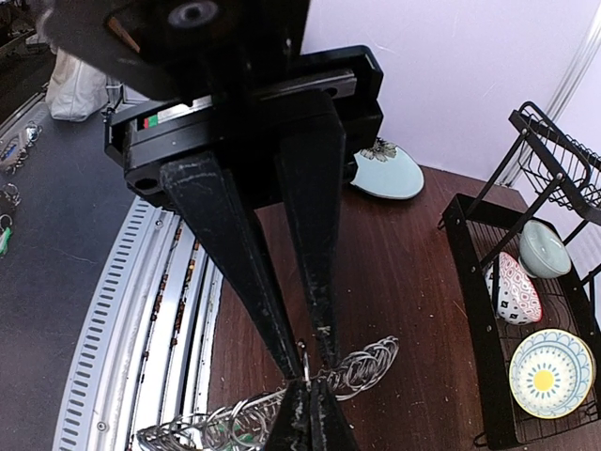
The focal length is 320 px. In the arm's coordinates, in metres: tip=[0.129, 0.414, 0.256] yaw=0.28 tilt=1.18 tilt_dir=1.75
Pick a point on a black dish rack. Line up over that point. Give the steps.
Black dish rack: at (562, 169)
Where the gripper would land: (255, 443)
Error right in the image ~ 0.291 m
Error up in the image ~ 0.205 m
Image right, in the arm's axes = (cos(yaw), sin(yaw)) = (cos(0.28), sin(0.28)) = (0.961, 0.276)
Image up, in the arm's axes = (-sin(yaw), cos(yaw)) = (-0.276, 0.961)
Move = error right * image right + error up * image up = 0.291 * (0.961, 0.276) + 0.205 * (-0.276, 0.961) = (0.223, 0.277) m
Target = tip + move = (0.129, 0.414) + (0.223, 0.277) = (0.352, 0.691) m
Length of the move = sqrt(0.223**2 + 0.277**2) = 0.356 m
Already lined up (within 0.02 m)? 0.356 >= 0.02, so no
